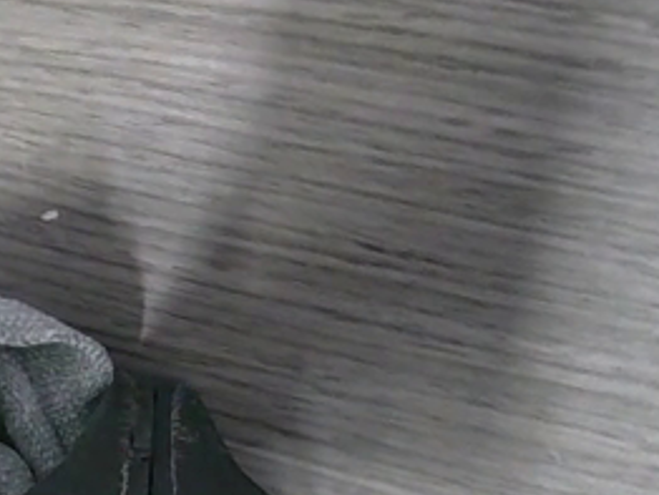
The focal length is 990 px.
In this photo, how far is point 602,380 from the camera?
0.132 metres

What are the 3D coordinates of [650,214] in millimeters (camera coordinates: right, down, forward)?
(37, -4, 122)

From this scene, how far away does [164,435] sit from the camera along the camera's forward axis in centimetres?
11.6

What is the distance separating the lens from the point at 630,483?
13.7 centimetres

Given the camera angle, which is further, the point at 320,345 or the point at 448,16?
the point at 320,345

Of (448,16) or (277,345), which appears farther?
(277,345)

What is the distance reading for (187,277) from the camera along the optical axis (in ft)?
0.456

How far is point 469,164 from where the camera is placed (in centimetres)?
12.4

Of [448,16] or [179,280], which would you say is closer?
[448,16]

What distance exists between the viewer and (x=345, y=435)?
5.67 inches

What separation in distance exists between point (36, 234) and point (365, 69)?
5.5 cm

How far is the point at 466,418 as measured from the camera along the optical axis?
138 mm

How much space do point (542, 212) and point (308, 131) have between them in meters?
0.030

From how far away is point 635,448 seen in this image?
135 mm

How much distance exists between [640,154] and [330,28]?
0.039 meters

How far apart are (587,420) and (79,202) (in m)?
0.075

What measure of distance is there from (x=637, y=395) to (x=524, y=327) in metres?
0.017

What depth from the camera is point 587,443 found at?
13.6cm

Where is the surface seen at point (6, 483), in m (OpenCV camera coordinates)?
(-0.046, 0.034, 0.136)

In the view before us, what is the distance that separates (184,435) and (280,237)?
0.032m

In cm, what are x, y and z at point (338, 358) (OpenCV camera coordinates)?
(0.1, 1.6, 13.9)
